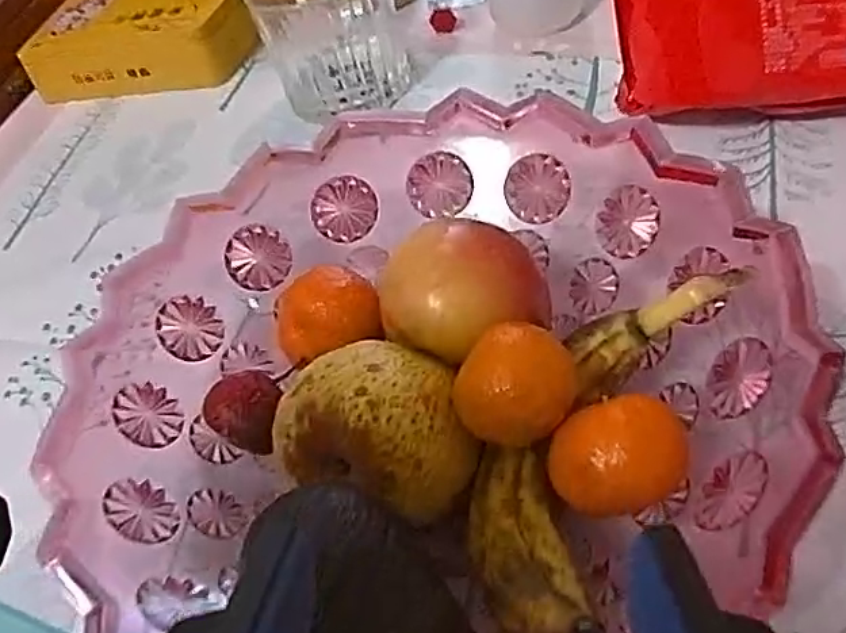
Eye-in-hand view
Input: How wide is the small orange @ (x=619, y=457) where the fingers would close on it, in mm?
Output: I'd put it at 44 millimeters.
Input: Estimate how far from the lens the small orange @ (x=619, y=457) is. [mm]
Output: Roughly 248 millimeters.
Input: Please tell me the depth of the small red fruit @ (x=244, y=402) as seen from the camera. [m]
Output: 0.298 meters or so.
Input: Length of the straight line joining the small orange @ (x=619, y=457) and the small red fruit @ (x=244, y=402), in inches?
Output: That's roughly 5.5 inches.
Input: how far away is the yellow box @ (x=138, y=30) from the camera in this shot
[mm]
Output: 510 millimeters.
